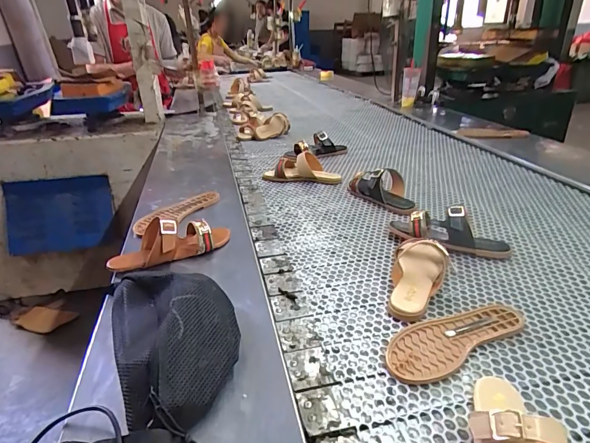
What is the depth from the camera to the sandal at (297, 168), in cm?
114.0
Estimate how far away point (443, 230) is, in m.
0.72
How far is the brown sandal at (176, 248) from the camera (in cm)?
70.5
